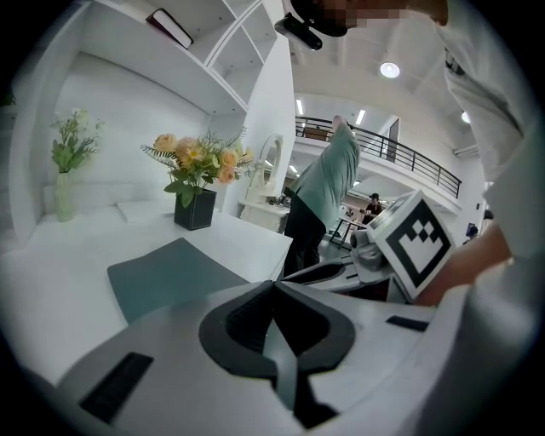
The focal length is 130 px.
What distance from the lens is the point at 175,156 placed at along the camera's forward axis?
20.1 centimetres

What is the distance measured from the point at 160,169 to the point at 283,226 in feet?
3.404

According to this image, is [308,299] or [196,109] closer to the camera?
[308,299]

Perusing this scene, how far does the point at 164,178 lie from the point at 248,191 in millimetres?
843

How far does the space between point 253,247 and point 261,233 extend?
12.7 centimetres

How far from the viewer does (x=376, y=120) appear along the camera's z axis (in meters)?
3.473

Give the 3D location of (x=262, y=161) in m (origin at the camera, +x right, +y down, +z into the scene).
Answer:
(-0.100, -0.601, 1.314)

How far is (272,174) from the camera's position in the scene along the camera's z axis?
1757mm

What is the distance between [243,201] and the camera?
1226mm

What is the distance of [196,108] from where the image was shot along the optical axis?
0.487m

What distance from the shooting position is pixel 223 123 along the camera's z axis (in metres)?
0.560

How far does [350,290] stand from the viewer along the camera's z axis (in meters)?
0.098

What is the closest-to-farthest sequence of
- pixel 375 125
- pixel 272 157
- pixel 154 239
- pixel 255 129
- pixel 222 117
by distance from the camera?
pixel 154 239
pixel 222 117
pixel 255 129
pixel 272 157
pixel 375 125

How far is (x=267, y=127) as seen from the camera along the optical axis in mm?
1218

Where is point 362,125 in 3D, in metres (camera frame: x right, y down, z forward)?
(3.460, -3.522, 3.711)

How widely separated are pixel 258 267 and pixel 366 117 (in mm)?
6366

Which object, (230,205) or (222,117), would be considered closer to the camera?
(222,117)
